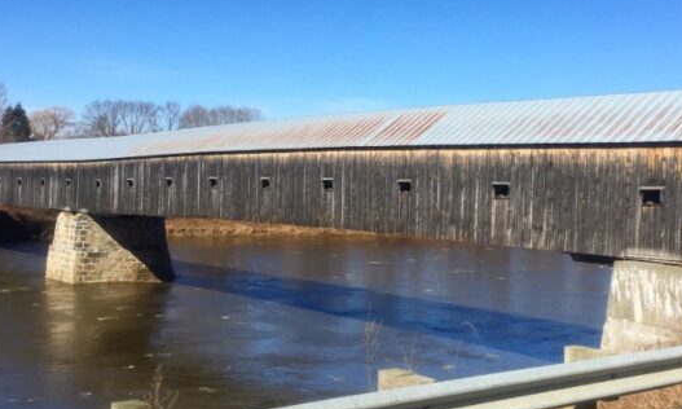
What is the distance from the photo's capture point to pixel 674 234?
11.5m

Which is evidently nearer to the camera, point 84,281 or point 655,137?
point 655,137

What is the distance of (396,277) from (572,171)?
17623mm

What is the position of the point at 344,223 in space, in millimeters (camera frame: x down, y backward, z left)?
(413, -16988, -89)

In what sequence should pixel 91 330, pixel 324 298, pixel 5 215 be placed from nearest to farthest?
1. pixel 91 330
2. pixel 324 298
3. pixel 5 215

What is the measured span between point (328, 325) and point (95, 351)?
231 inches

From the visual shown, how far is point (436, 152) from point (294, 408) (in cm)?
1211

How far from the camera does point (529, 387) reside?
3.94m

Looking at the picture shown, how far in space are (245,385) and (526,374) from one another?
11073mm

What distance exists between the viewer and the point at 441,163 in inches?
589

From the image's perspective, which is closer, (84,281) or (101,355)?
(101,355)

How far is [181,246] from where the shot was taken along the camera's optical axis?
136 feet

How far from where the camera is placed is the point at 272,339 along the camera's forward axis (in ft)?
60.6

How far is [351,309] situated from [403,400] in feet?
63.5

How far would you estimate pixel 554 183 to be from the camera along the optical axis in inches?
516

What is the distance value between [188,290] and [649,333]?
18314 mm

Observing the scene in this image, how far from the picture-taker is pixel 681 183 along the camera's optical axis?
11403mm

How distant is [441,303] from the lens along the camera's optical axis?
78.1 ft

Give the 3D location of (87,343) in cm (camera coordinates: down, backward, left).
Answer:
(327, -1840, 598)

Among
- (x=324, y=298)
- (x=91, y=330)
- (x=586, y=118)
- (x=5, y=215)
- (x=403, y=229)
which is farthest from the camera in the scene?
(x=5, y=215)

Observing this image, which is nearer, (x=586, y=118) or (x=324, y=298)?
(x=586, y=118)

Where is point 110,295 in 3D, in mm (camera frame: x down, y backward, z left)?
(2991, -25574, 7570)

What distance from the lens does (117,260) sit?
28.4m
